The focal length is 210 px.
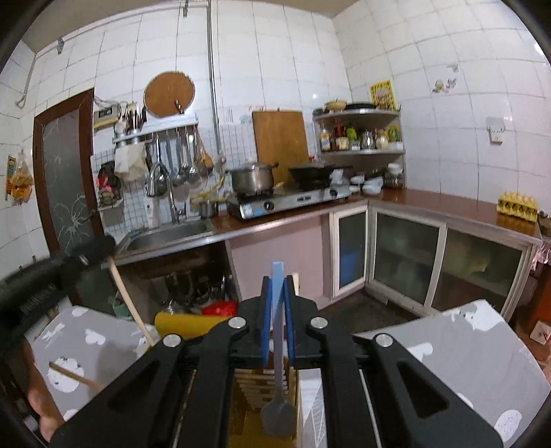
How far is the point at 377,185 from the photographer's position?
147.2 cm

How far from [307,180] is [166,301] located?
127.3 cm

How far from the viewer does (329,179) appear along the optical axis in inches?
52.03

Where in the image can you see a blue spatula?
[277, 345]

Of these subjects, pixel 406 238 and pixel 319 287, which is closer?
pixel 406 238

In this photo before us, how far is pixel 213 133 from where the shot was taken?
1330mm

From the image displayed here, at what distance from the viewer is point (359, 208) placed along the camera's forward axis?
124.4 centimetres

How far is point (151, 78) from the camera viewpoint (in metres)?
1.031

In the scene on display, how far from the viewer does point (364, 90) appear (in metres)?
1.570

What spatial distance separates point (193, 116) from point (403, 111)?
1597 millimetres

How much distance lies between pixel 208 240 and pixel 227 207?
468 mm

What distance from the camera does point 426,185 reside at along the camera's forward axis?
4.383ft

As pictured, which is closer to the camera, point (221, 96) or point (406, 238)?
point (406, 238)

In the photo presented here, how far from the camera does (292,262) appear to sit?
118.0 centimetres

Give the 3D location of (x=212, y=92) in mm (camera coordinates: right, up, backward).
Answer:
(-447, 944, -1237)

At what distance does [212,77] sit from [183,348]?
1647 mm

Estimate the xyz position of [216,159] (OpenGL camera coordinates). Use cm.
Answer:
(-40.4, 45.1, -133.8)

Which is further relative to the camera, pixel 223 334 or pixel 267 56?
pixel 267 56
